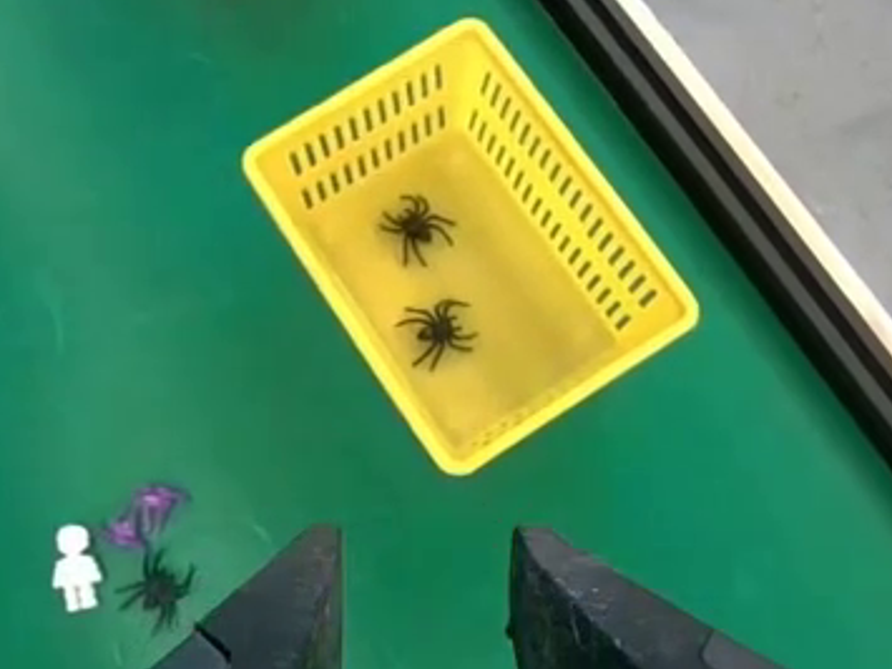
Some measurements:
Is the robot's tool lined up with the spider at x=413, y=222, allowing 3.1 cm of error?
Yep.
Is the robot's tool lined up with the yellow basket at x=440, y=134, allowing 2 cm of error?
Nope.
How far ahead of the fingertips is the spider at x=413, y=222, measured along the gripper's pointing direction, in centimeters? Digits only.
27.8
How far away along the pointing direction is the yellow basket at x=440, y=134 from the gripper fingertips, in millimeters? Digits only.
295
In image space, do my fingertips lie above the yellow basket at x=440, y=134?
Nope.
